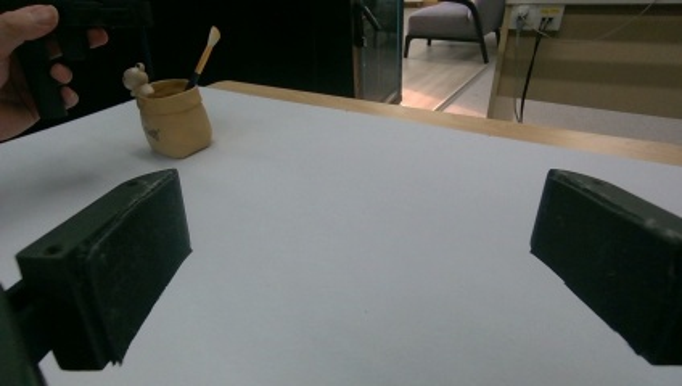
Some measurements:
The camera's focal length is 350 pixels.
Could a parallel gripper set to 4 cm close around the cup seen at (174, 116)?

No.

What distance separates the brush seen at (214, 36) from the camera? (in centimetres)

About 39.6 cm.

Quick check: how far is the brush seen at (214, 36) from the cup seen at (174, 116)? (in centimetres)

About 10.2 cm.

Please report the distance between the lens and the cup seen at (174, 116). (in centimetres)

About 39.6 cm.

